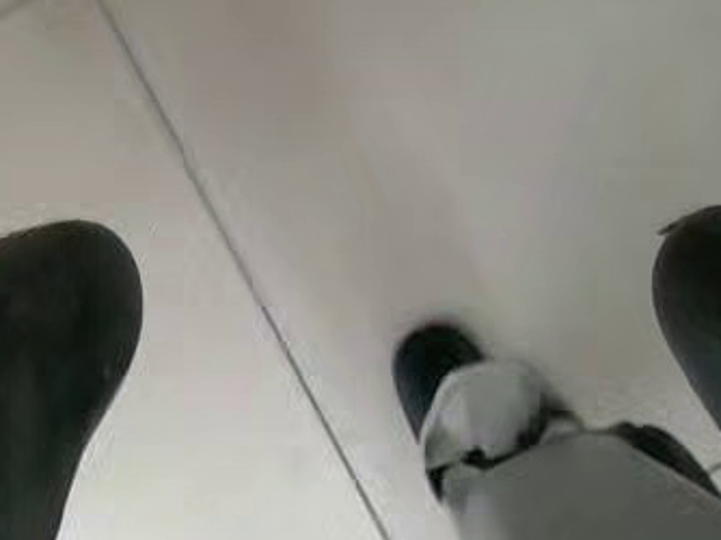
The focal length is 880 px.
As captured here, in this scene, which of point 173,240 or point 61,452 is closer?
point 61,452

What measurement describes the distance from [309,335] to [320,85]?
18.4 cm

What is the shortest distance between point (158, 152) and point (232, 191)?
0.06 meters

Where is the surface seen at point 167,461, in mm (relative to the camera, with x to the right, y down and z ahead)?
(-140, 137, 641)

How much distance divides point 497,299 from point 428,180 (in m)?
0.10

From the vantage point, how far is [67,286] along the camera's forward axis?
0.08 m

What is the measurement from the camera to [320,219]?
2.106ft

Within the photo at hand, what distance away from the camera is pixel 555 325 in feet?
2.11

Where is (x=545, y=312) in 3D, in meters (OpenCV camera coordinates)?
(0.132, 0.030, 0.643)

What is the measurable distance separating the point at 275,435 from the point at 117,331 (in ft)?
1.84

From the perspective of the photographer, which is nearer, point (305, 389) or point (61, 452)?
point (61, 452)

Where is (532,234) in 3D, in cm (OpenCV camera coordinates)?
(12.4, -2.6, 64.3)

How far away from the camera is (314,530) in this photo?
2.108ft

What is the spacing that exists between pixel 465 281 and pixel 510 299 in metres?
0.04

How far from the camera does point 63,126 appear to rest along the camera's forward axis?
0.64 m

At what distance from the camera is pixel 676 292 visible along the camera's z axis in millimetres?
100

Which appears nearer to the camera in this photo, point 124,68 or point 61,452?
point 61,452

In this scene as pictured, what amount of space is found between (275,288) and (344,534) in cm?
18.2

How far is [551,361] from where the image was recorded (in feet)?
2.11

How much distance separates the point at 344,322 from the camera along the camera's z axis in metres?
0.64

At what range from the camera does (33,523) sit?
7.6 centimetres
